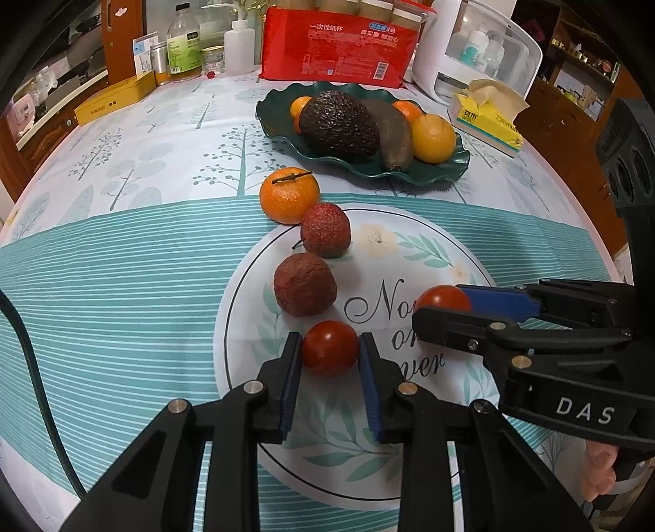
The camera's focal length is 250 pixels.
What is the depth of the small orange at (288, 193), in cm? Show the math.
Physical size ≈ 3.8 cm
Endpoints: (267, 216), (309, 172)
Size in the image = √((309 - 267)² + (216 - 172)²) = 61 px
Distance from the camera = focal length × physical size / size in the image = 250 × 3.8 / 61 = 15.6 cm
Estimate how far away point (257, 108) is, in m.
0.21
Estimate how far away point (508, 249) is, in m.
0.20
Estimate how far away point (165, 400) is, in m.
0.10
